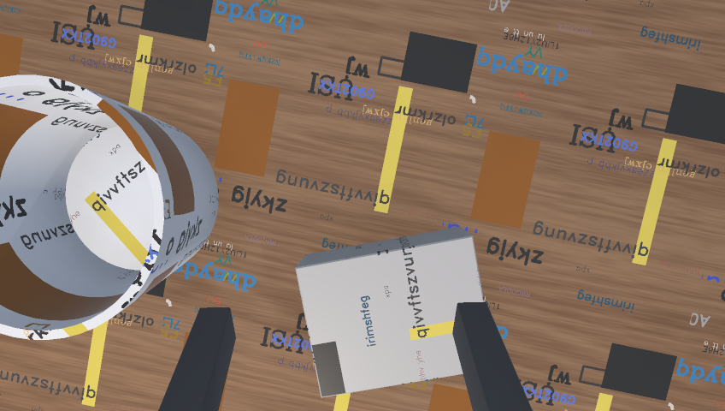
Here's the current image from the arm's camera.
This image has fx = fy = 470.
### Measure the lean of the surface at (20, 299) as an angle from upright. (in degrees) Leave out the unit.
5

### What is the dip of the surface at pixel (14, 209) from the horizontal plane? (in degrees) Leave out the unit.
85

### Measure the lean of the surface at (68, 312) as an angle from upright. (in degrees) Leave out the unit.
4

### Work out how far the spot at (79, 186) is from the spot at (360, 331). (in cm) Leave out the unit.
21.9

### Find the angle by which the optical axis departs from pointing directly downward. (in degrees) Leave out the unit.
5

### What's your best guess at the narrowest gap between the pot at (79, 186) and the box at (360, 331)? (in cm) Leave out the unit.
6.3

